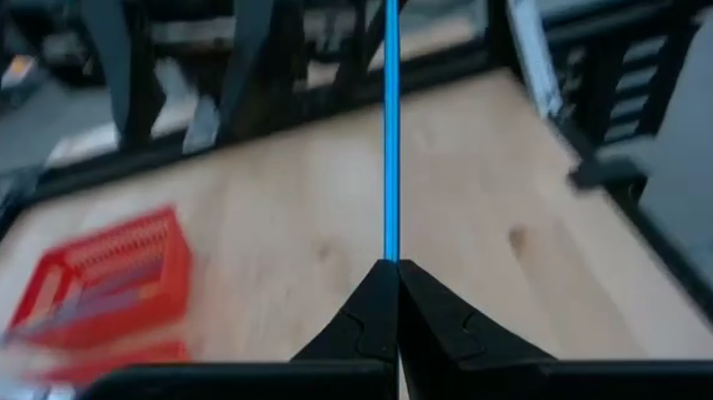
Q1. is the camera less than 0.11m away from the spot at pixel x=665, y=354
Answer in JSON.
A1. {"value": false}

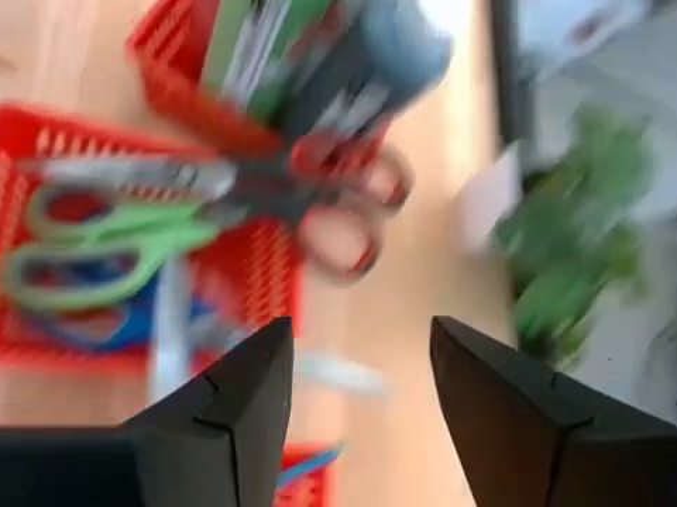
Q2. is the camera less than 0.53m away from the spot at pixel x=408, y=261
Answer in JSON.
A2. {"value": true}

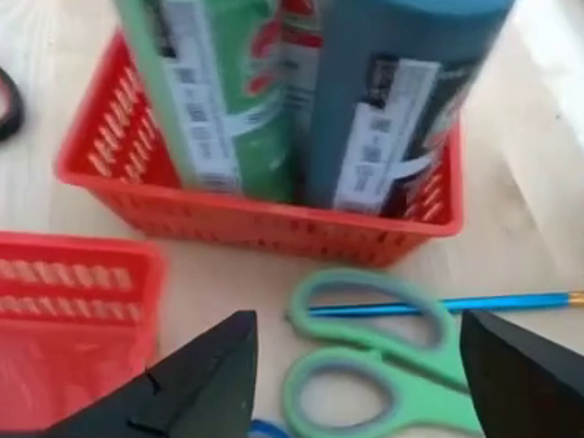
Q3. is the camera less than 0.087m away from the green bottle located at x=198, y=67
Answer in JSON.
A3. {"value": false}

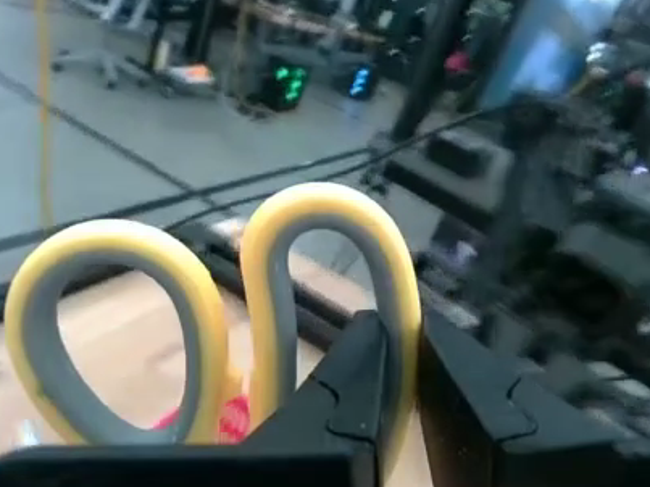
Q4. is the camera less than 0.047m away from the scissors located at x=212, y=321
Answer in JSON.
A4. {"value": false}

